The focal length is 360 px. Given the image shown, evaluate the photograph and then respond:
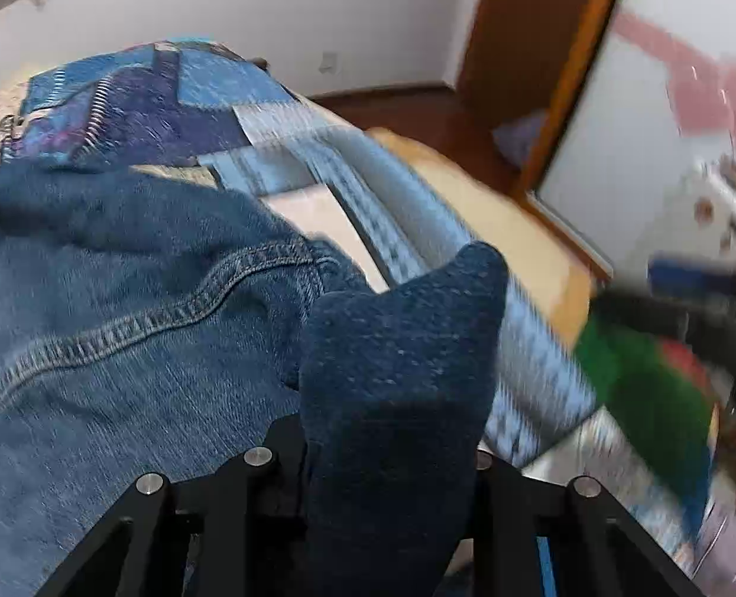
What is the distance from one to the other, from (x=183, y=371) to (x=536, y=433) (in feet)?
0.618

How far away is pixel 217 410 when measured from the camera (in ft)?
0.393

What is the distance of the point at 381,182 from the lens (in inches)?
12.18

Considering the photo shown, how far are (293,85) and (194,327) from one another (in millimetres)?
1601

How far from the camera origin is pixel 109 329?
0.120 meters

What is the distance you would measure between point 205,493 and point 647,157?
1114 mm

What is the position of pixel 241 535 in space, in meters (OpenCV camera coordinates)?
(-0.023, 0.042, 0.052)

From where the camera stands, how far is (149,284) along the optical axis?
5.16 inches

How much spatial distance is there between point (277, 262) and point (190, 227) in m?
0.044

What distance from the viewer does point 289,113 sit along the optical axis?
0.459 m

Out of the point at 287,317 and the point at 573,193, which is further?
the point at 573,193

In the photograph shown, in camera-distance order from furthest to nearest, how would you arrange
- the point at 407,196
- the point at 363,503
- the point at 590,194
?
the point at 590,194 > the point at 407,196 > the point at 363,503

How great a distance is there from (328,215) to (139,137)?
0.894 feet

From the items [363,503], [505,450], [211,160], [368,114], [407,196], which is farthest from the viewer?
[368,114]

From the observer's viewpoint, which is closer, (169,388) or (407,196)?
(169,388)

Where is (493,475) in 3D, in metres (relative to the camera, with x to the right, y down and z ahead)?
(0.029, 0.041, 0.074)

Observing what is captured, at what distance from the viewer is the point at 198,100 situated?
423 mm

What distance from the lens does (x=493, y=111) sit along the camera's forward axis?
167.1 cm

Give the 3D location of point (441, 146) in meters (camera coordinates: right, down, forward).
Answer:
(0.321, -0.666, 1.467)

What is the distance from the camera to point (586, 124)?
0.852 metres

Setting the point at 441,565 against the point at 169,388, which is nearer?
the point at 441,565

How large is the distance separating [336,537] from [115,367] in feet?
0.363

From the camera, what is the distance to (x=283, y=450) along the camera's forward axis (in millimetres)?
82
